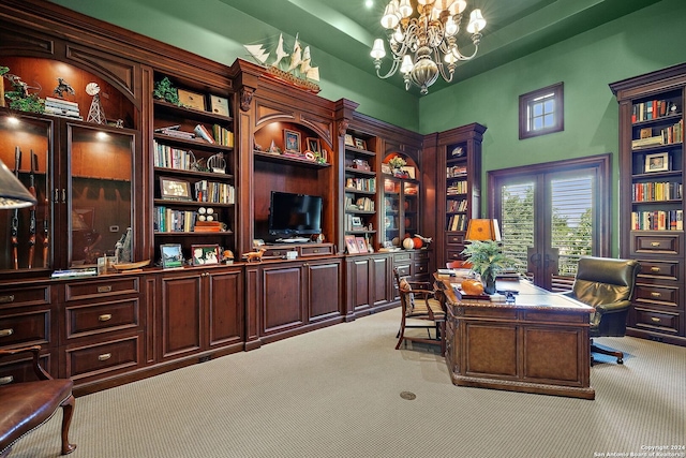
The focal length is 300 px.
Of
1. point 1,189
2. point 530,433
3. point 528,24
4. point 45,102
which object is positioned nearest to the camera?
point 1,189

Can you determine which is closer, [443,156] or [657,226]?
[657,226]

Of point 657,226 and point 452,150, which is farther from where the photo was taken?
point 452,150

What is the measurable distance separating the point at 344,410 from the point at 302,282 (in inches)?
78.1

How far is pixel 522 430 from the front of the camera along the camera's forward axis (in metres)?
2.11

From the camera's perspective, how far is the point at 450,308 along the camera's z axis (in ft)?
9.84

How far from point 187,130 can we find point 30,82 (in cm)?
133

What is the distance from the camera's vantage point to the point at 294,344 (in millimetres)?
3770

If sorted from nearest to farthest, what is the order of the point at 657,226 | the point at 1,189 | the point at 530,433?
the point at 1,189 → the point at 530,433 → the point at 657,226

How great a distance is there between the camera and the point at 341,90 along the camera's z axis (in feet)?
17.4

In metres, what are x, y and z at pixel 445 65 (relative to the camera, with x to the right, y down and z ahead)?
(1.91, -3.05, 5.69)

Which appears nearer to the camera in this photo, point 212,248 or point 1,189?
point 1,189

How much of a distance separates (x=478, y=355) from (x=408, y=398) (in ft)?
2.46

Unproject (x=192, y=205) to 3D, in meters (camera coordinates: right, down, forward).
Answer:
(-1.77, -0.28, 3.57)

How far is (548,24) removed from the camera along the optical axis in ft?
14.6

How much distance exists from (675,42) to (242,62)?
5479 mm

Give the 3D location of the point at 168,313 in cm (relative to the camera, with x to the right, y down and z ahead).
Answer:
(-176, 86, 307)

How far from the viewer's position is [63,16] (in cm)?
264

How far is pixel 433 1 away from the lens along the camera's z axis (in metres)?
2.89

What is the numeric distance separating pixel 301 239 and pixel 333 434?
2678 mm

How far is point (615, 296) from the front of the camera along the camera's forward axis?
3.34 metres

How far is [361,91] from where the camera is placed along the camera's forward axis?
18.5 ft

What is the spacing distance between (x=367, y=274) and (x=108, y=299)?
3.37 metres
